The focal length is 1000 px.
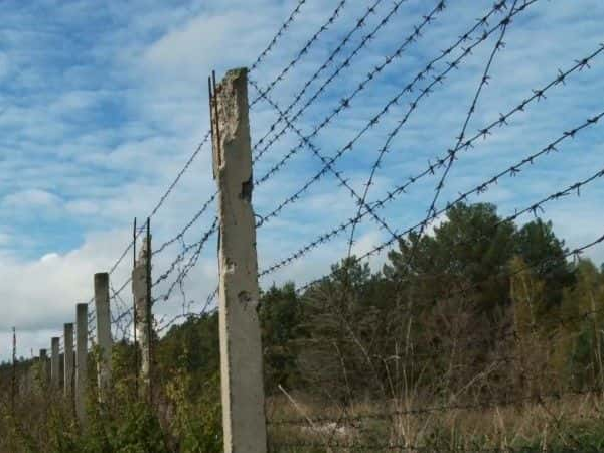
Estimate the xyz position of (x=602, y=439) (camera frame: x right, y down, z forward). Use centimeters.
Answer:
(196, 139, 655)

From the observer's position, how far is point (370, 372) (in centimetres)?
572

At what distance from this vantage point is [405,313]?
5.10 meters

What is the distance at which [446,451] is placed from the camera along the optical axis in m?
4.57

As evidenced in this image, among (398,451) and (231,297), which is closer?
(231,297)

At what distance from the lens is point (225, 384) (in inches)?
171

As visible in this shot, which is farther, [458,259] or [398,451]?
[398,451]

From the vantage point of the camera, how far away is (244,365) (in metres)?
4.34

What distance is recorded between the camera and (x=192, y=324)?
6913mm

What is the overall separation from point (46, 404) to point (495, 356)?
5.44 meters

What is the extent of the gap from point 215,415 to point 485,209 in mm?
2873

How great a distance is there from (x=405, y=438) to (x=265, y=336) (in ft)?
3.12

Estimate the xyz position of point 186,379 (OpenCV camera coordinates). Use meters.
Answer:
(-0.77, 1.02, 6.70)

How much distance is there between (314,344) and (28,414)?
3.82 metres

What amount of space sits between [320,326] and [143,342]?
205cm

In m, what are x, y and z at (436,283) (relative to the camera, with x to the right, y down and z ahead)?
(0.73, 0.31, 5.47)

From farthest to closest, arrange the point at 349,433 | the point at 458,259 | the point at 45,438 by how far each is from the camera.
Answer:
the point at 45,438, the point at 349,433, the point at 458,259

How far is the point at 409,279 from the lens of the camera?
4491mm

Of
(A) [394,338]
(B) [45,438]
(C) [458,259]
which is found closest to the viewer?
(C) [458,259]

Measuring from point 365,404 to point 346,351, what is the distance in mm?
386

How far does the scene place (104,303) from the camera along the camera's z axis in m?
8.92

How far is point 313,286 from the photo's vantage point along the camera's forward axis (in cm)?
503

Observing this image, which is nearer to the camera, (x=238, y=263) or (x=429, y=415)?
(x=238, y=263)
